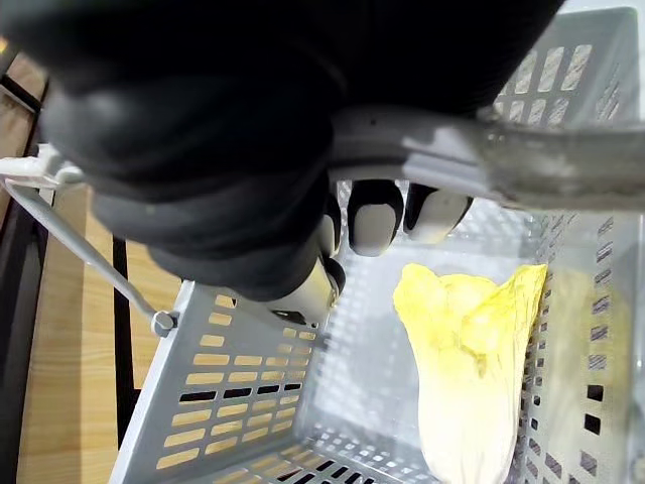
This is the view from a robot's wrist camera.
Which one is deeper in the image, point (252, 246) or point (505, 381)?
Point (505, 381)
From where this photo was taken, how far away is point (246, 279), in inches?
2.8 inches
What is the Euclidean distance between point (294, 297) and point (250, 273), in inches?
1.0 inches
What's nearer the camera in this picture, point (250, 273) or point (487, 220)?
Point (250, 273)
How far does point (294, 297) lie from the point of view of this shot, in inches?
3.6 inches
What's the spatial distance between point (252, 246) and point (208, 361), in inches?
7.9 inches
Distance of point (208, 361) from the lens, in inches?
9.0 inches
How far do you reckon point (487, 220) is from point (505, 381), in inches?
6.0 inches
